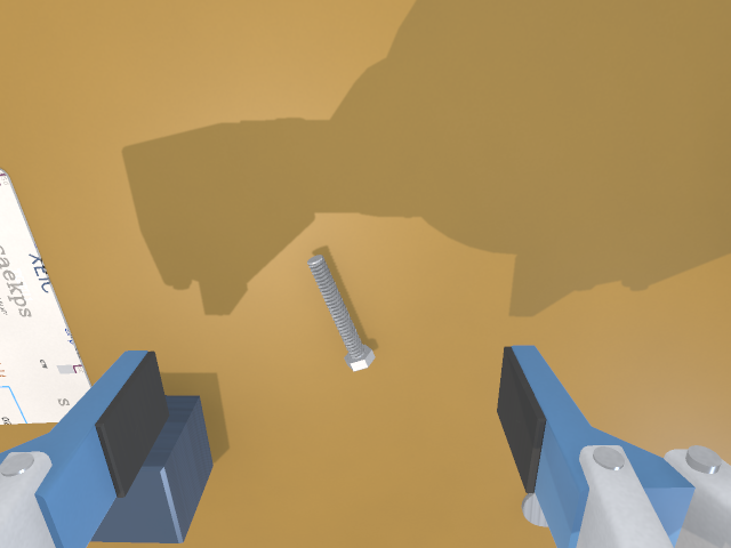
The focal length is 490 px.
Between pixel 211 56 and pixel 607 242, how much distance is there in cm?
11.2

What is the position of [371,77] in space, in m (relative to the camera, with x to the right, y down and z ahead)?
(0.002, -0.047, 0.118)

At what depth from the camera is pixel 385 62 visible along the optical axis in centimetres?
11.6

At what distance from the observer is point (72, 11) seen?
113 mm

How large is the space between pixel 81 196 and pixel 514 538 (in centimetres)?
18.8

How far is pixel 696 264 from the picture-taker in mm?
136

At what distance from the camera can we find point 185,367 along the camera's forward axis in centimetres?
15.6

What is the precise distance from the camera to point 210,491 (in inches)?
7.11

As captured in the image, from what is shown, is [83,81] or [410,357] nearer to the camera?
[83,81]

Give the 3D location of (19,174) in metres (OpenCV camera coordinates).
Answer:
(-0.091, -0.026, 0.130)

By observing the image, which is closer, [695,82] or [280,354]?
[695,82]

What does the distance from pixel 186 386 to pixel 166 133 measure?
0.264 feet

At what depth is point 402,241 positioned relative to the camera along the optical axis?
0.136m

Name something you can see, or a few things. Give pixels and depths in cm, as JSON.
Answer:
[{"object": "bolt", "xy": [342, 315], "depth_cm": 14.0}, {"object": "cube", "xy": [165, 482], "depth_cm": 13.6}]

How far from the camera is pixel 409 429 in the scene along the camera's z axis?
6.50 inches

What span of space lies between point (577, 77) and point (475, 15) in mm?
28

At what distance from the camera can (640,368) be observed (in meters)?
0.152
